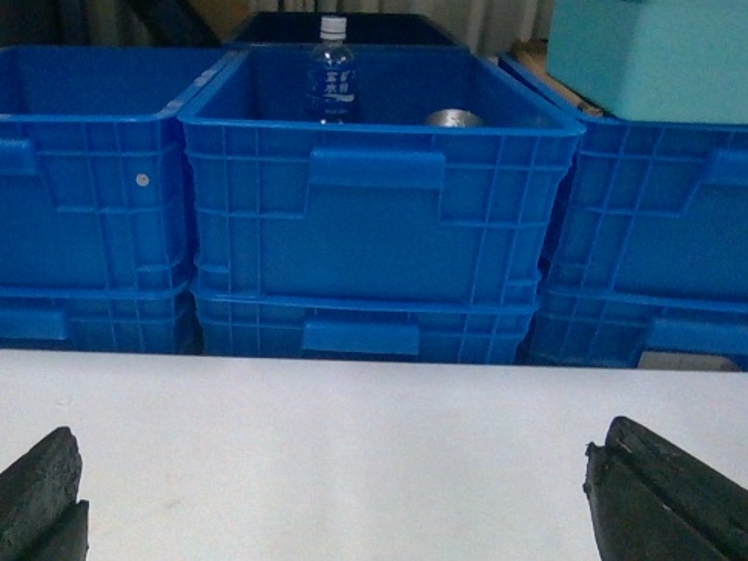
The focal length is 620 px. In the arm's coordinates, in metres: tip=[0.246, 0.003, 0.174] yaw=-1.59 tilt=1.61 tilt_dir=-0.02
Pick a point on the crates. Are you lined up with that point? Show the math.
Crates: at (381, 205)
Spot straight below the gripper: below the picture
Offset right in the picture ≈ 0.068 m
Offset up in the picture ≈ 0.408 m
Picture right, in the arm's axes = (cos(yaw), sin(yaw)) = (cos(-1.59), sin(-1.59)) = (-0.019, -1.000)
Picture up, in the arm's axes = (-sin(yaw), cos(yaw)) = (1.000, -0.019)
Move = offset right · picture right + offset up · picture up = 0.068 · (-0.019, -1.000) + 0.408 · (1.000, -0.019) = (0.407, -0.076) m
New position = tip + move = (0.246, 0.003) + (0.407, -0.076) = (0.653, -0.073) m
Length of the move = √(0.407² + (-0.076)²) = 0.414 m
Lined up (within 0.02 m)? 0.414 ≥ 0.02, so no
